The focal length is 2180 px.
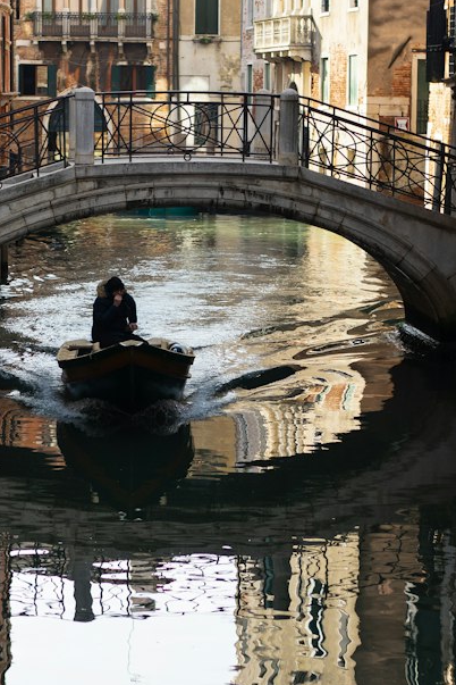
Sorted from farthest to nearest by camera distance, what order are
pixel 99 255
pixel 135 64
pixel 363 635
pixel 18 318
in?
pixel 135 64
pixel 99 255
pixel 18 318
pixel 363 635

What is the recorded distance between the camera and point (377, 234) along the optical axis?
22.0 m

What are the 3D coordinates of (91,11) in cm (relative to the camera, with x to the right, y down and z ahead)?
(-300, -724, 4801)

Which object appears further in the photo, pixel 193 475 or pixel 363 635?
pixel 193 475

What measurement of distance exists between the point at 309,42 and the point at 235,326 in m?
16.0

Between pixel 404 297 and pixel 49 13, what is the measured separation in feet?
84.8

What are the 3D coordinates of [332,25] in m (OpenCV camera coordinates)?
(1.90, -5.73, 39.78)

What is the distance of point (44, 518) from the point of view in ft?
50.0

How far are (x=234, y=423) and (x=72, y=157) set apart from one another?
12.2 feet

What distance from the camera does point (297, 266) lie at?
34.3m

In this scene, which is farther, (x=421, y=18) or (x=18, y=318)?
(x=421, y=18)

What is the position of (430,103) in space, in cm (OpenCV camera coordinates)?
(312, -367, 3386)

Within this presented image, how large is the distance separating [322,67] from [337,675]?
30455 millimetres

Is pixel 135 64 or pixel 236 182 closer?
pixel 236 182

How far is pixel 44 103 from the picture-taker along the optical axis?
21.8 m

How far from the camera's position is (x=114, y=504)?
15.9m

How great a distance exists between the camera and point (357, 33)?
3765cm

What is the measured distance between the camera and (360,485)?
1657cm

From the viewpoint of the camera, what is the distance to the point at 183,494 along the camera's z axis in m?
16.3

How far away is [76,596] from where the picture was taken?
12776mm

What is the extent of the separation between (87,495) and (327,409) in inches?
184

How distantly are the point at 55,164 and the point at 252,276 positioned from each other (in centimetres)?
1044

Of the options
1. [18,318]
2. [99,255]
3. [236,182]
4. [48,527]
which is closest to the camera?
[48,527]
